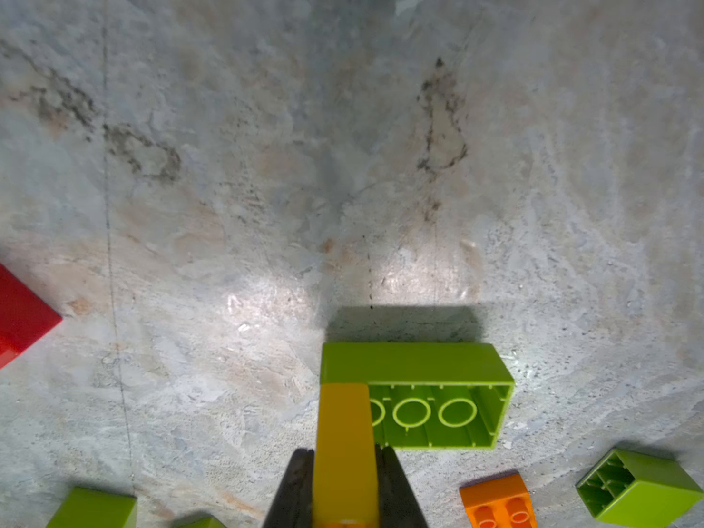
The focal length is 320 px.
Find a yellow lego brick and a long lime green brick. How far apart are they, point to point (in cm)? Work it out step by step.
Yellow lego brick: at (344, 494), depth ~ 7.1 cm
Long lime green brick: at (439, 387), depth ~ 11.2 cm
Gap in the image plane ~ 3.5 cm
Depth gap = 11.2 - 7.1 = 4.1 cm
Straight-line distance = sqrt(gap in the image plane**2 + depth gap**2) = sqrt(3.5**2 + 4.1**2) = 5.4 cm
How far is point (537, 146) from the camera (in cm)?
9.7
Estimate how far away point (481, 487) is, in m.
0.165
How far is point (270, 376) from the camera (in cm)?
13.3
